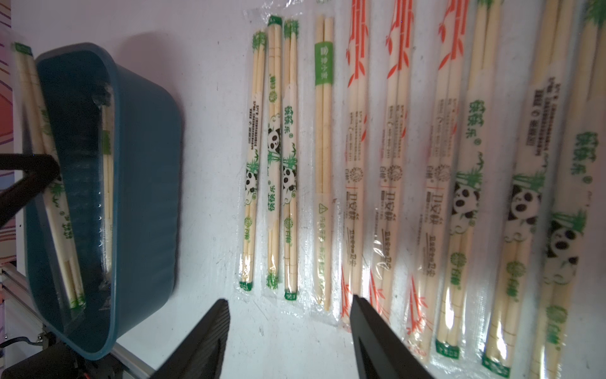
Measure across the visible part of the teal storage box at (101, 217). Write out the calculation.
True span ≈ 22.5 cm
Opposite edges: (95, 359), (109, 55)
Span in pixels = sqrt((109 - 95)^2 + (359 - 55)^2) = 304 px
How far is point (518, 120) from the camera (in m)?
0.114
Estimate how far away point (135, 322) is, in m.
0.186
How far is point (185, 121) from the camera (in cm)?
21.1
